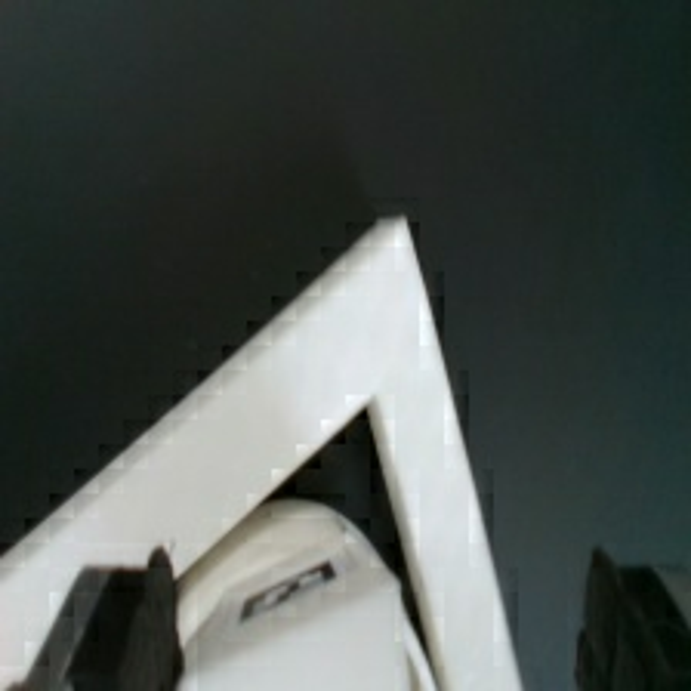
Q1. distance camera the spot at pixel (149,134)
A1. 143 millimeters

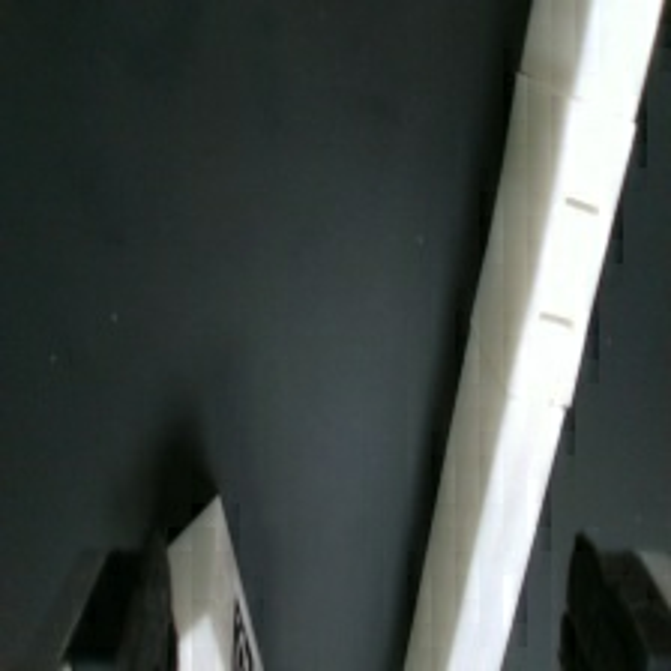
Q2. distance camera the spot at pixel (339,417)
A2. 175 millimeters

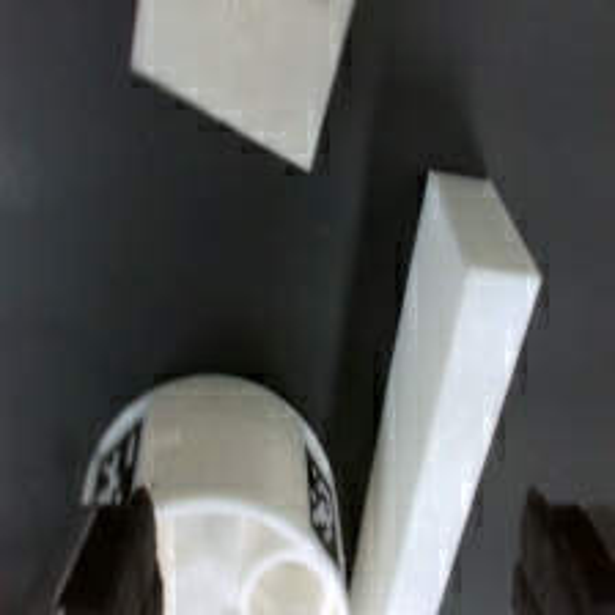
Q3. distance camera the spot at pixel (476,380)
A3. 121 millimeters

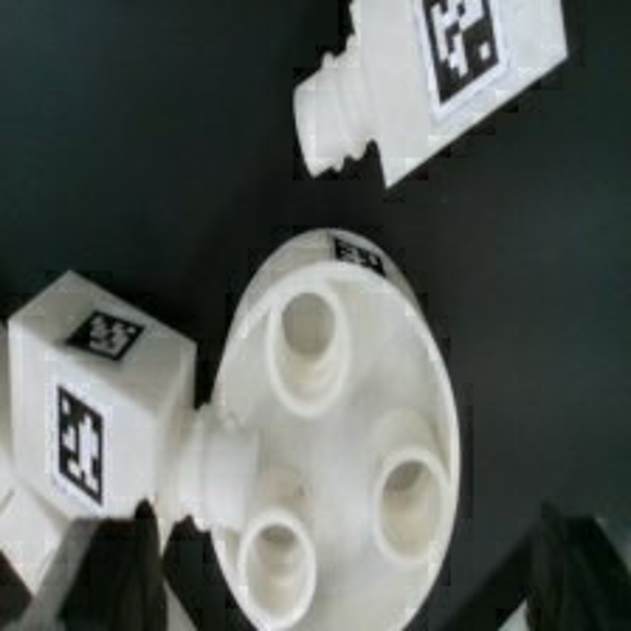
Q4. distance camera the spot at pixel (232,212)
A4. 184 millimeters

